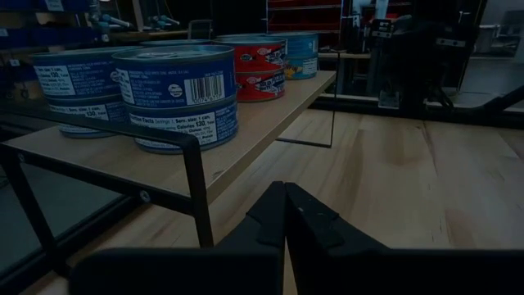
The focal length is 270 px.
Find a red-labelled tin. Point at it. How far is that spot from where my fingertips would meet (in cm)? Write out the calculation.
Where the fingertips would meet: at (288, 196), depth ~ 11.0 cm
Red-labelled tin: at (260, 85), depth ~ 28.8 cm
Ahead = object depth - fingertip depth = 28.8 - 11.0 = 17.8 cm
Right of the fingertips ~ -1.3 cm
Down from the fingertips ~ -8.9 cm
Total distance = sqrt(ahead**2 + right**2 + down**2) = sqrt(17.8**2 + (-1.3)**2 + (-8.9)**2) = 19.9 cm
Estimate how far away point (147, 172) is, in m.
0.163
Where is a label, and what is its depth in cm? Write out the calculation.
Position in the image: (160, 86)
Edges: (120, 86), (234, 80)
Apparent size = sqrt((234 - 120)**2 + (86 - 80)**2) = 114 px
Real size ~ 7.5 cm
Distance from the camera = focal length * real size / apparent size = 270 * 7.5 / 114 = 17.8 cm
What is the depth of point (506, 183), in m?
0.392
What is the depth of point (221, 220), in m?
0.335
